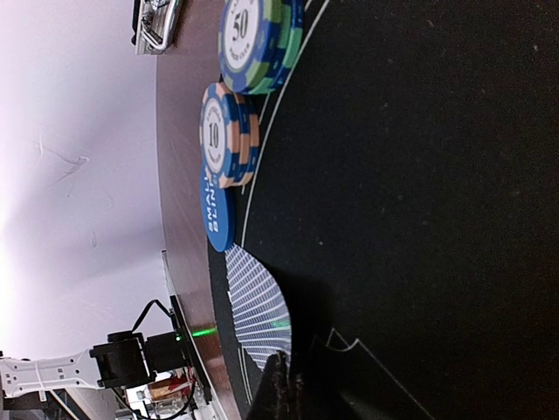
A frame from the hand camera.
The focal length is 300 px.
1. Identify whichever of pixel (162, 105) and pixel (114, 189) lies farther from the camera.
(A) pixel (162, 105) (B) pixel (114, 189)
B
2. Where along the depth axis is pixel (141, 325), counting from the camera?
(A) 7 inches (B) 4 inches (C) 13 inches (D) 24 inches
D
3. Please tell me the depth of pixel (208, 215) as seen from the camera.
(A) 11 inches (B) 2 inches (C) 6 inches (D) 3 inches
C
